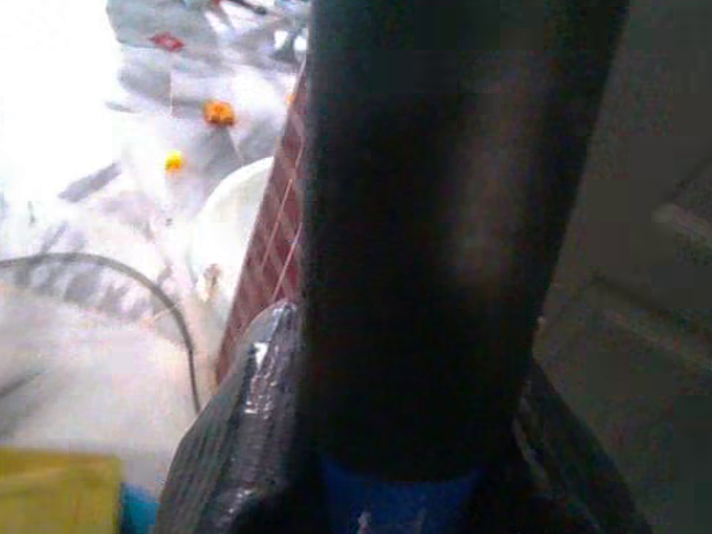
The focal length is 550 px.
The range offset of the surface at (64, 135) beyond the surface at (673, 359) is 0.633 meters.
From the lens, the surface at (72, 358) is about 0.779 meters away.
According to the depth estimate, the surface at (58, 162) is 1.029 meters from the camera.
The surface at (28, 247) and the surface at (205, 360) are 0.354 meters apart.
